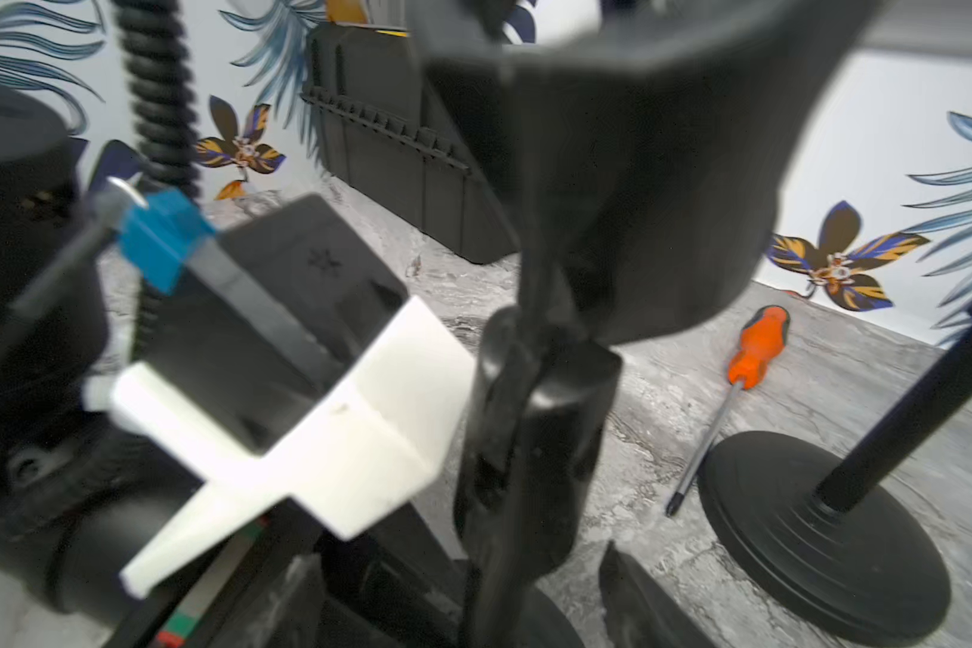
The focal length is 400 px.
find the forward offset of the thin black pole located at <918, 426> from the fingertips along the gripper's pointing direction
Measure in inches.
3.4
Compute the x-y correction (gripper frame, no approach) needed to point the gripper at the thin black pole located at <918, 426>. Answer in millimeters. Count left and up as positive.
(-203, -21)
